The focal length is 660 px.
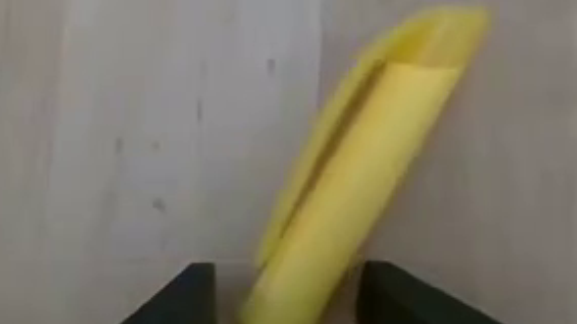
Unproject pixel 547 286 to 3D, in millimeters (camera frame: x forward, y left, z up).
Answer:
(114, -43, -21)

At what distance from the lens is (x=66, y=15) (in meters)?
0.113

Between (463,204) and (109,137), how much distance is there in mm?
61

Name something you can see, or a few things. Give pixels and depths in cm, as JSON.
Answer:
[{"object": "yellow marker", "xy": [351, 176], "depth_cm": 10.0}]

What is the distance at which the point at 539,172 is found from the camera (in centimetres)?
11.5

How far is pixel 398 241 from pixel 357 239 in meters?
0.012

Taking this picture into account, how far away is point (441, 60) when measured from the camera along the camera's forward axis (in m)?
0.104

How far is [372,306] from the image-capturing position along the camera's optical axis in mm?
100

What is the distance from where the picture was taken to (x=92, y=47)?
11.3 cm

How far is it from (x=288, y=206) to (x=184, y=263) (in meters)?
0.020

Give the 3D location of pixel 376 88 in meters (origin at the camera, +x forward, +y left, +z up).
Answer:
(0.104, -0.013, 0.011)

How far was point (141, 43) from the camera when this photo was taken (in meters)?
0.114

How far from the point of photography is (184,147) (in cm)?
11.0

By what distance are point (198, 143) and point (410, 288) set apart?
41mm

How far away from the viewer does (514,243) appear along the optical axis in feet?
0.373
